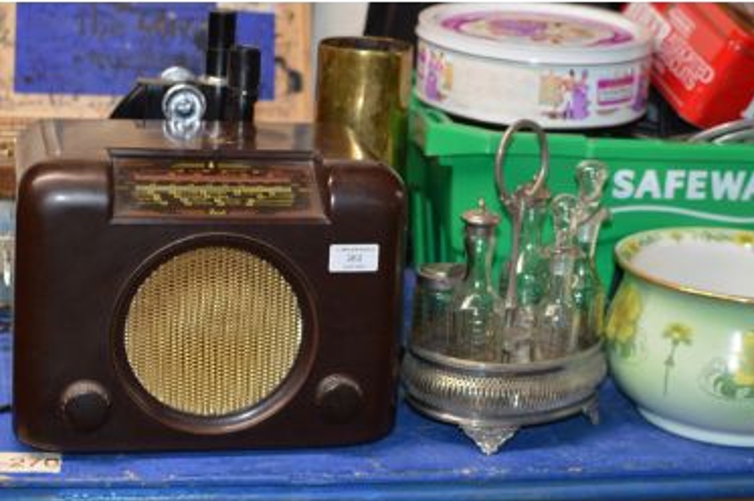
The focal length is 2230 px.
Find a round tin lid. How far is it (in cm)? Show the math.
Location: (534, 33)
Endpoints: (417, 25), (649, 41)
Size in pixels = sqrt((649 - 417)^2 + (41 - 25)^2) = 233 px
Physical size: about 21.7 cm
Depth = focal length * physical size / size in pixels = 2230 * 21.7 / 233 = 207.7 cm
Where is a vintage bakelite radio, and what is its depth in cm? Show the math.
Location: (201, 287)
Endpoints: (15, 275), (399, 304)
Size in pixels = sqrt((399 - 15)^2 + (304 - 275)^2) = 385 px
Physical size: about 30.9 cm
Depth = focal length * physical size / size in pixels = 2230 * 30.9 / 385 = 179.0 cm
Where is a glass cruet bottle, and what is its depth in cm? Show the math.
Location: (587, 249)
Endpoints: (589, 346), (591, 160)
Size in pixels = sqrt((591 - 589)^2 + (346 - 160)^2) = 186 px
Physical size: about 16.1 cm
Depth = focal length * physical size / size in pixels = 2230 * 16.1 / 186 = 193.0 cm
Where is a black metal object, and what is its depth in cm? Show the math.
Location: (201, 89)
Endpoints: (112, 118), (259, 55)
Size in pixels = sqrt((259 - 112)^2 + (118 - 55)^2) = 160 px
Physical size: about 14.0 cm
Depth = focal length * physical size / size in pixels = 2230 * 14.0 / 160 = 195.1 cm
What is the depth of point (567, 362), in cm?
187.3
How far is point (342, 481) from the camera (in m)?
1.809
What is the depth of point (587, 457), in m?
1.859
